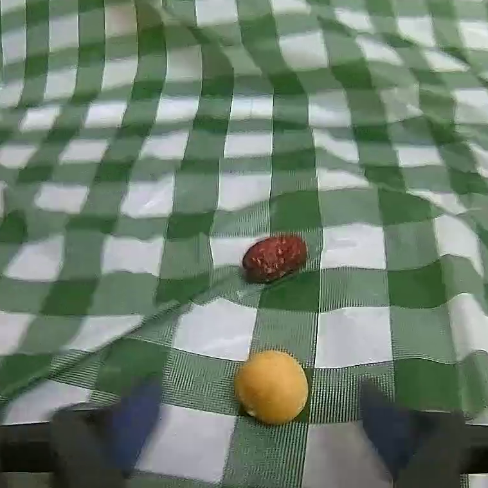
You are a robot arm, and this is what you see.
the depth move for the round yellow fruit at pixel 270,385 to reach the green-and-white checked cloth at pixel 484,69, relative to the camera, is farther
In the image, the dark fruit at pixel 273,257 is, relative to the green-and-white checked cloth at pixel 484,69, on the left.
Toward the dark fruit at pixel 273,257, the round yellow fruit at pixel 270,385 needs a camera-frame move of 0.003 meters right, 0.047 meters up and 0.060 meters forward.
